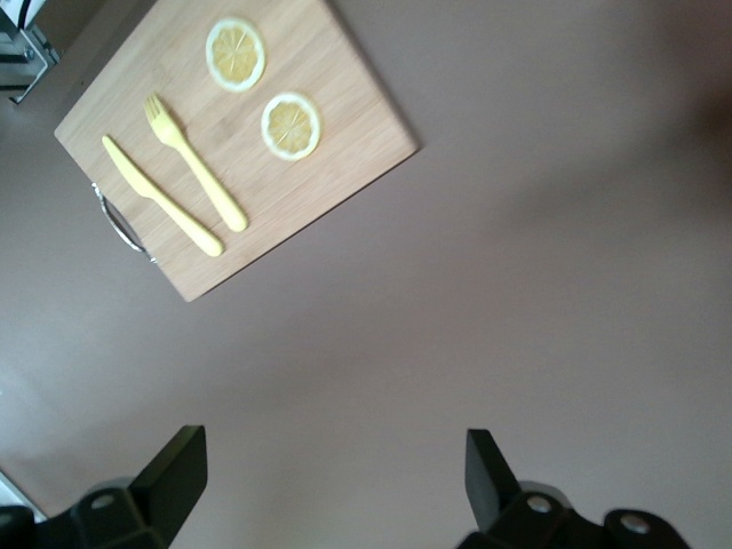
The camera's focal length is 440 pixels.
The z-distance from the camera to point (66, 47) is 450 millimetres.
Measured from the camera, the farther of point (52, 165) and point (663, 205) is point (52, 165).
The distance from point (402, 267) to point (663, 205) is 235 millimetres.
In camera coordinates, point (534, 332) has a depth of 444 millimetres.
